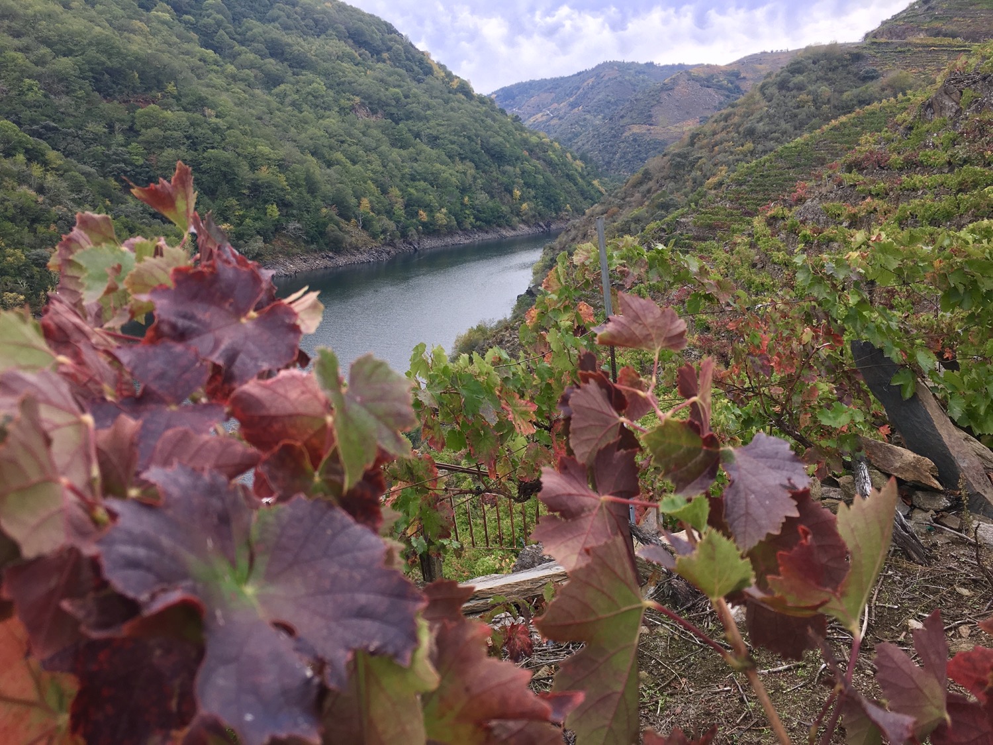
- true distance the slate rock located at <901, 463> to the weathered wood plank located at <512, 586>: 2.0 meters
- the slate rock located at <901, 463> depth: 3.4 meters
